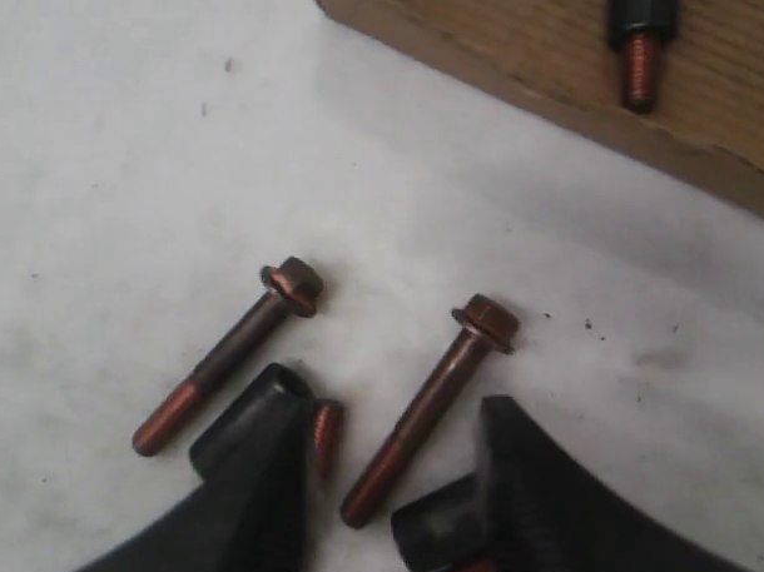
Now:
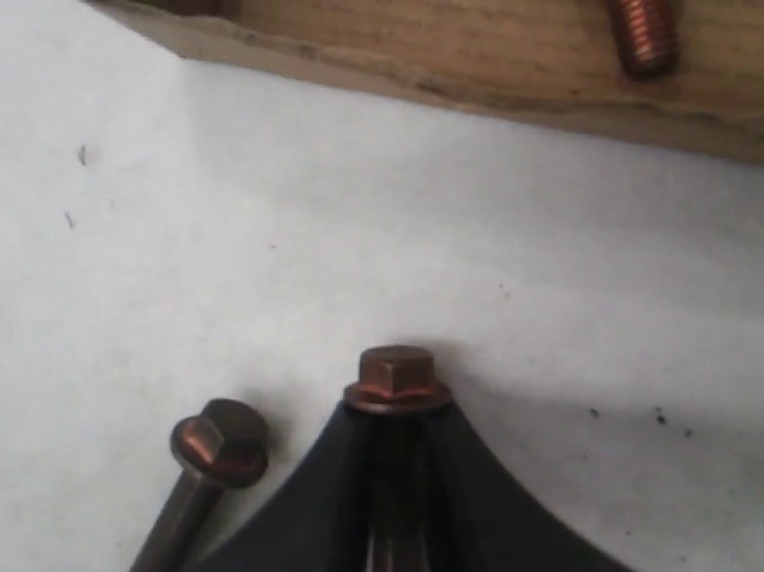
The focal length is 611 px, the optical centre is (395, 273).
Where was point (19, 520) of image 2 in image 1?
[104, 321]
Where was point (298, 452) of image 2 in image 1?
[337, 309]
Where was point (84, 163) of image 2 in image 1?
[228, 71]
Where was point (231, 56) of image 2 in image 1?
[363, 25]
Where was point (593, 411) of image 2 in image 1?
[549, 319]
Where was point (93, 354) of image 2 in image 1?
[198, 210]
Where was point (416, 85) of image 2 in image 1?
[506, 74]
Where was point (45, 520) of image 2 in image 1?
[127, 324]
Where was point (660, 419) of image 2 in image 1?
[590, 332]
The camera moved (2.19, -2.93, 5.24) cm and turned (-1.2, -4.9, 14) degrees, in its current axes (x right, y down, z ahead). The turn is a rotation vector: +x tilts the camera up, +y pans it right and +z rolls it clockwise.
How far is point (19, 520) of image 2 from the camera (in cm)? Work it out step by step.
Match in image 1: (104, 321)
Lens distortion: small
Without the rotation = (104, 321) rotated by (1.2, 4.9, -14) degrees = (184, 367)
Shift in x = 184 - 19 = 165 px
Pixels from centre = 184 - 395 = -211 px
Depth = (focal length * move right - pixels from centre * move ahead) / shift = (611 * 2.19 - (-211) * 5.24) / 165 = (1338.09 - (-1105.64)) / 165 = 2443.73 / 165 = 14.8 cm
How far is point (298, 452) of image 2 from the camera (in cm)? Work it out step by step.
Match in image 1: (337, 309)
Lens distortion: small
Without the rotation = (337, 309) rotated by (1.2, 4.9, -14) degrees = (398, 303)
Shift in y = 303 - 452 = -149 px
Pixels from centre = 303 - 273 = 30 px
Depth = (focal length * move down - pixels from centre * move ahead) / shift = (611 * (-2.93) - 30 * 5.24) / (-149) = (-1790.23 - 157.2) / (-149) = -1947.43 / (-149) = 13.1 cm
